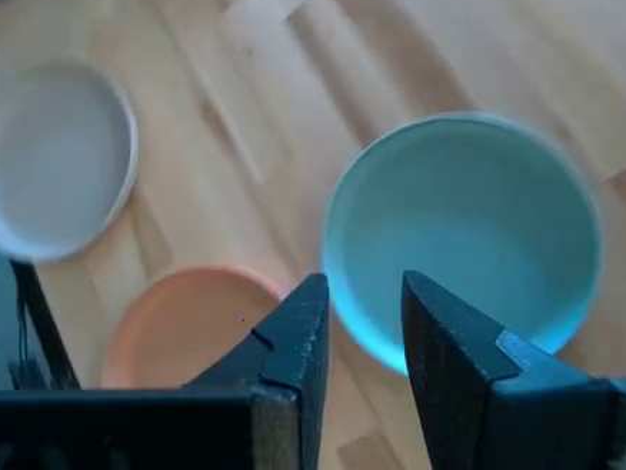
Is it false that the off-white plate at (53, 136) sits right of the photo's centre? yes
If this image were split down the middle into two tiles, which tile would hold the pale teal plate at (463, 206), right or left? right
